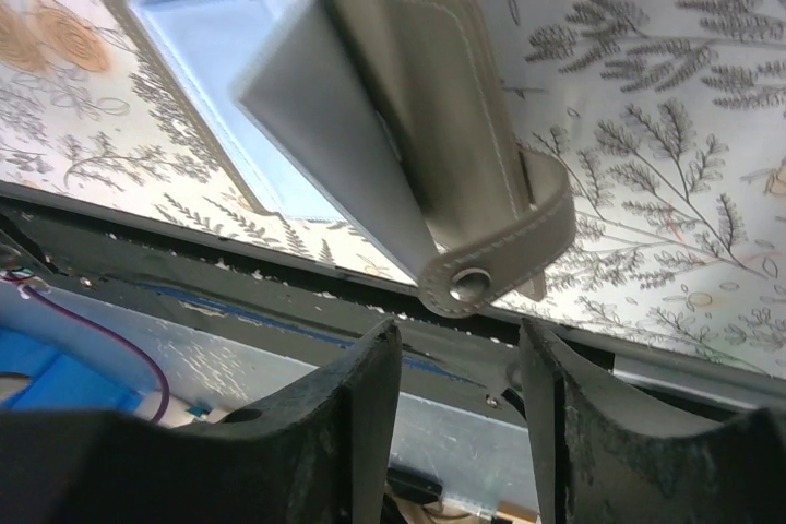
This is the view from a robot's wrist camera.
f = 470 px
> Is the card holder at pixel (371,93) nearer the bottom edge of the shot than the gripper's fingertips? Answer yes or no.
no
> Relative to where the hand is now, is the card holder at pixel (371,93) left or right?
left
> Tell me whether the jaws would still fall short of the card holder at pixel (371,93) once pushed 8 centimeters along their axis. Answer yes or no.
no
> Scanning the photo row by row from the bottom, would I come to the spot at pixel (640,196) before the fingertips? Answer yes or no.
no
